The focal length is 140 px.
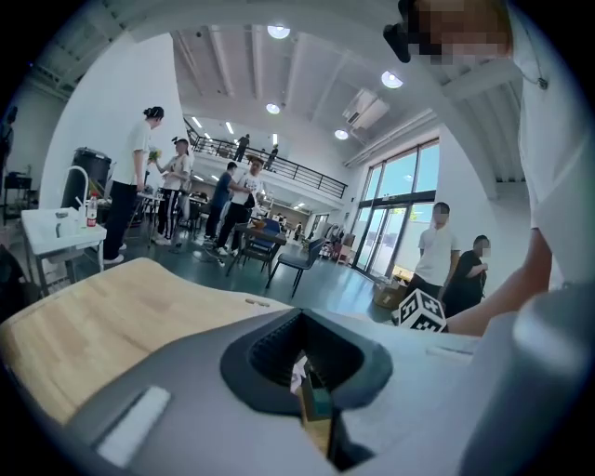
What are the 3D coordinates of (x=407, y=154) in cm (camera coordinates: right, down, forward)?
(348.1, -273.1, 342.4)

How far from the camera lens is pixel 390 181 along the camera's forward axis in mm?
4122

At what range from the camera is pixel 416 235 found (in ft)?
9.41

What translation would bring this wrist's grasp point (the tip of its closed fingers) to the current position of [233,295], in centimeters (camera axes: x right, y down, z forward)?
(-31.4, 20.8, 49.4)

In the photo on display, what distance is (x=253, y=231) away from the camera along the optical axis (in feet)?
4.89

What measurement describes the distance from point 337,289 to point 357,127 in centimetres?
536.2

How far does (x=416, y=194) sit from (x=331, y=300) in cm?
349.6

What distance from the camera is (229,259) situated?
2.05 m

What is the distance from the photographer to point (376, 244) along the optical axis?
4152 mm

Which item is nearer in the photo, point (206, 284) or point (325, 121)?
point (206, 284)

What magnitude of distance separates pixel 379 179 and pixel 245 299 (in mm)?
5702

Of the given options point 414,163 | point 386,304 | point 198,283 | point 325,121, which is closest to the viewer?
point 198,283

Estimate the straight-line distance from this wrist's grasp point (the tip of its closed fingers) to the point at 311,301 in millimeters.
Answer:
1776

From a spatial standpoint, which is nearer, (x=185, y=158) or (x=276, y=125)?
(x=185, y=158)

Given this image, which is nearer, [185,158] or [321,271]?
[185,158]

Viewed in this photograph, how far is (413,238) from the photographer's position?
2926mm

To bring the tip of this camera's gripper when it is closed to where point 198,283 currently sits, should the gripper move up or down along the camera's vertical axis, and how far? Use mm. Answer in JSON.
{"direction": "down", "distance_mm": 385}

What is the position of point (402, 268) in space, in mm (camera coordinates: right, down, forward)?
(2574, 707, 3016)

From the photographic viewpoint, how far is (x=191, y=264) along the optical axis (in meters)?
1.49

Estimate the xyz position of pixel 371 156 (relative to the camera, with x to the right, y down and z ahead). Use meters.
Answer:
(2.855, -3.284, 4.703)

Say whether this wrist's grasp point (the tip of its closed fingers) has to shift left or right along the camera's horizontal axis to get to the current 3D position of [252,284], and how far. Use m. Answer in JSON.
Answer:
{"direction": "left", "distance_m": 0.568}

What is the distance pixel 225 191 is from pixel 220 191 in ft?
0.33

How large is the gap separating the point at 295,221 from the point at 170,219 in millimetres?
6301

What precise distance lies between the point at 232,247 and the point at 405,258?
386.3cm

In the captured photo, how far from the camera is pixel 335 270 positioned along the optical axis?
3.79m

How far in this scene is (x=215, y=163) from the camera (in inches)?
199.32

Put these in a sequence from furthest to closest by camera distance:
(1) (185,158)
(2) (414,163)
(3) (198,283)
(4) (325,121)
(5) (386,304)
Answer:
(4) (325,121) → (2) (414,163) → (5) (386,304) → (1) (185,158) → (3) (198,283)
